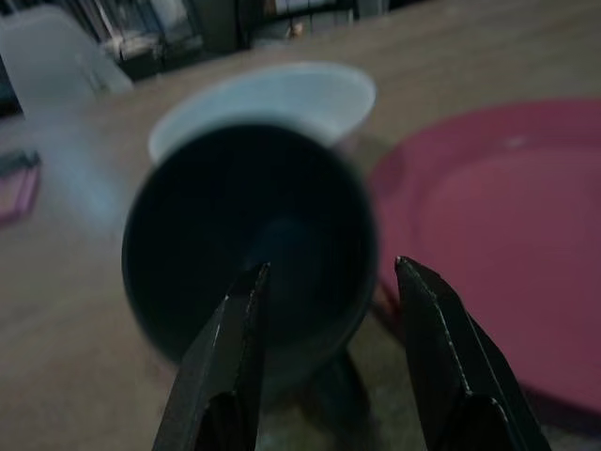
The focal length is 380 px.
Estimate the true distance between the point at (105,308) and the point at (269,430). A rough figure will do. ~12 cm
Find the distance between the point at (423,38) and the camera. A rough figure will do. 45 cm, roughly.
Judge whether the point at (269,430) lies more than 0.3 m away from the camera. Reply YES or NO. NO
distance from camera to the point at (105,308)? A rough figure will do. Depth: 21 cm.
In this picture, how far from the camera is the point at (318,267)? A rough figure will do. Roughly 17 cm.
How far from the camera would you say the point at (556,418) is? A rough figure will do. The depth is 13 cm.
